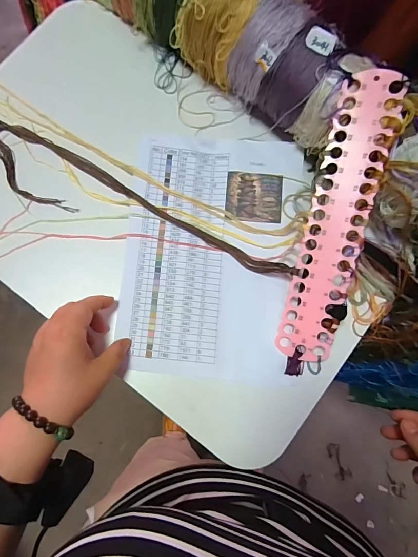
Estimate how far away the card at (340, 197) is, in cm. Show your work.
Opposite edges: (380, 69), (299, 360)
Actual size ~ 32.1 cm
Size in the image = sqrt((380 - 299)**2 + (360 - 69)**2) = 302 px
Focal length ~ 330 px
Distance from the camera = focal length * actual size / size in the image = 330 * 32.1 / 302 = 35.1 cm
